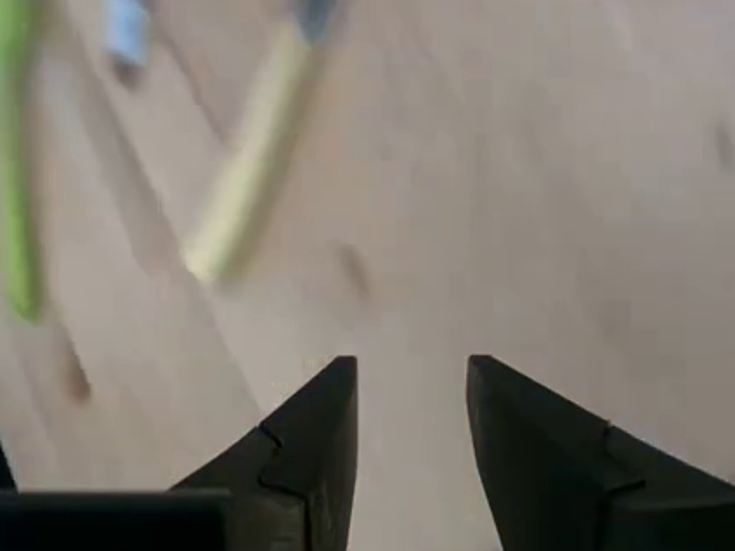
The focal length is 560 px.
Operator: If the wrist camera rolled 180 degrees about its lens axis, on which side of the green spoon at (9, 123) would the yellow knife handle at (252, 158) appear, right or left?
Robot: left
Operator: If a tool sweeps the yellow knife handle at (252, 158) rightward in the camera image, does the yellow knife handle at (252, 158) get closer to the green spoon at (9, 123)?
Robot: no
